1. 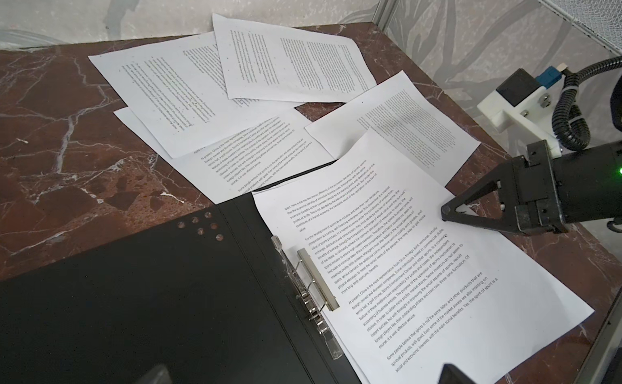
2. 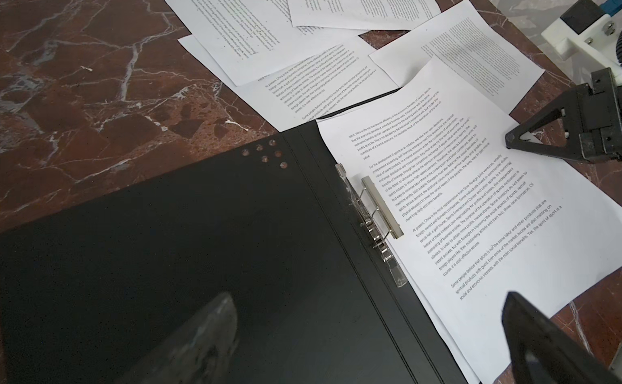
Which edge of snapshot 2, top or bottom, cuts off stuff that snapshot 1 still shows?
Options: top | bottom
top
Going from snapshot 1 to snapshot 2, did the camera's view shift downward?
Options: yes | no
yes
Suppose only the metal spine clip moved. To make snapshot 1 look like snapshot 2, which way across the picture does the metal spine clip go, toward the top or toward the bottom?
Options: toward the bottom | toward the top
toward the top
